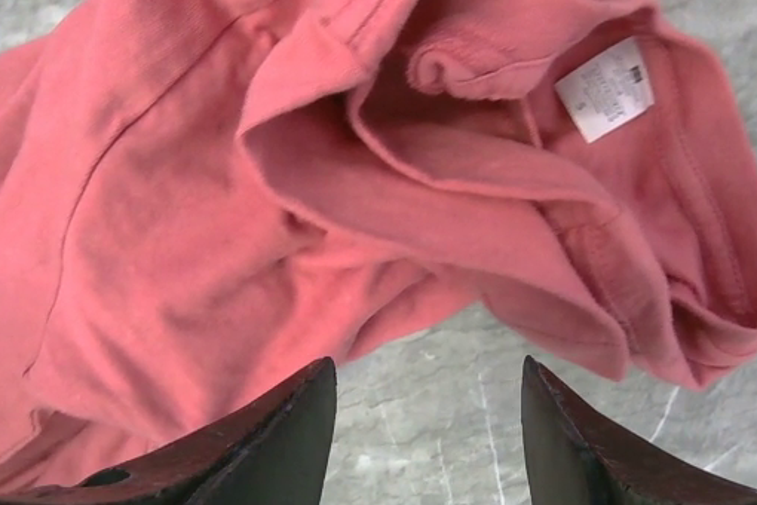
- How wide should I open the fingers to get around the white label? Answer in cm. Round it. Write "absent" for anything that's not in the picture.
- roughly 3 centimeters
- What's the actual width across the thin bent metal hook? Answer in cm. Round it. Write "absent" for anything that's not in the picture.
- absent
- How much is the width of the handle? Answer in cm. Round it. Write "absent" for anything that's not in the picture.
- absent
